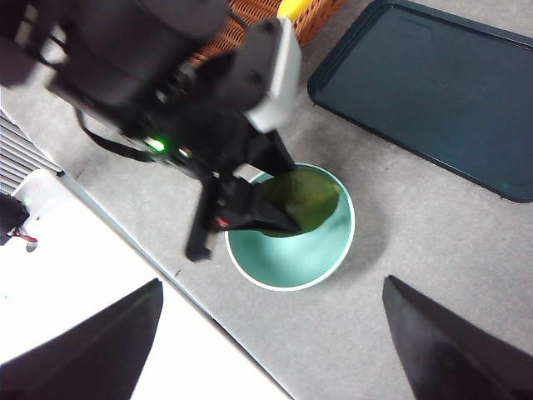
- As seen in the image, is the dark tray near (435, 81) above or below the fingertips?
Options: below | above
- above
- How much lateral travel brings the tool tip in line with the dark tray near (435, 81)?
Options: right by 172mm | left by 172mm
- right by 172mm
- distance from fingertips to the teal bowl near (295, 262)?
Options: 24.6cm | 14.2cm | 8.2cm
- 24.6cm
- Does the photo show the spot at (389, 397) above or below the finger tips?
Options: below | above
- below
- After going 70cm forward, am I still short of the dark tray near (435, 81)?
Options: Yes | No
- No
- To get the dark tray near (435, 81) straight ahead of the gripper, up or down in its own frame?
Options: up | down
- up
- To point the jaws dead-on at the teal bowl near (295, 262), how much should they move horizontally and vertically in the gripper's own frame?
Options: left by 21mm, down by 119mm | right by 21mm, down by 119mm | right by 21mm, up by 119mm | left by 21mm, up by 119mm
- right by 21mm, down by 119mm
